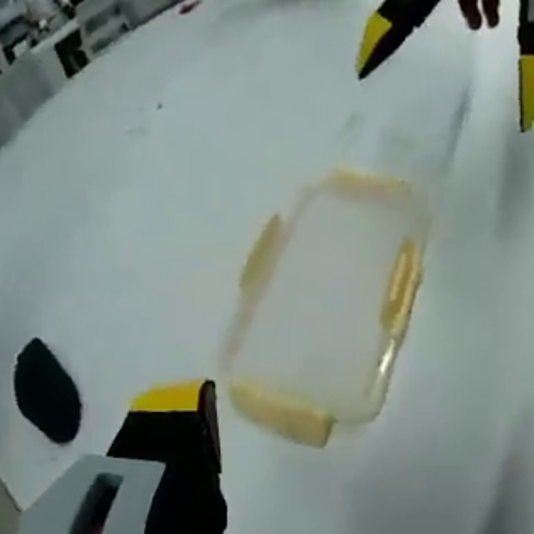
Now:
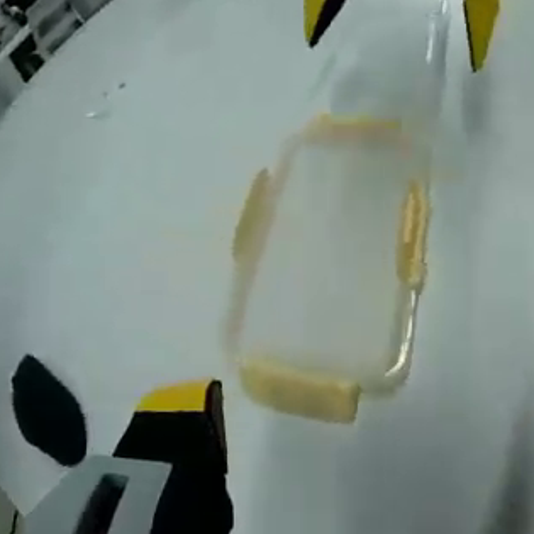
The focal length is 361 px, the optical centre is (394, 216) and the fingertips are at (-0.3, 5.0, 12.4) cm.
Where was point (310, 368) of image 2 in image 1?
[292, 395]
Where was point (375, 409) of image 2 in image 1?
[348, 438]
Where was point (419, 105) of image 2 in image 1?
[430, 169]
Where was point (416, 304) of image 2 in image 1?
[395, 352]
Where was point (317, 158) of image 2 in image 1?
[329, 208]
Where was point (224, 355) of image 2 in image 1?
[218, 372]
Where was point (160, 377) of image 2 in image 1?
[159, 375]
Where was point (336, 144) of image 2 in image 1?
[348, 197]
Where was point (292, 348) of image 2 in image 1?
[280, 375]
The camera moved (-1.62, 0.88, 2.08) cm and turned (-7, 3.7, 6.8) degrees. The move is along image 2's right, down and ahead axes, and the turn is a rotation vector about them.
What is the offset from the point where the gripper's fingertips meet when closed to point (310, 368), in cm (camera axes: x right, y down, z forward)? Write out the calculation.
In image 1: (292, 395)
Lens distortion: too large to triangulate
Depth ≈ 18.0 cm
Right of the camera ≈ -4.6 cm
Down from the camera ≈ 8.3 cm
From the fingertips = (right, down, depth) - fingertips = (-4.6, 8.3, 18.0) - (-0.3, 5.0, 12.4) = (-4.3, 3.3, 5.6) cm
If I closed now, would that point be between the fingertips? no
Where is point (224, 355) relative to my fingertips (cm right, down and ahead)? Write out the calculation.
In image 1: (218, 372)
Lens distortion: too large to triangulate
Depth ≈ 18.5 cm
Right of the camera ≈ -10.0 cm
Down from the camera ≈ 8.2 cm
From the fingertips = (right, down, depth) - fingertips = (-10.0, 8.2, 18.5) - (-0.3, 5.0, 12.4) = (-9.7, 3.2, 6.1) cm
If I closed now, would that point be between the fingertips? no
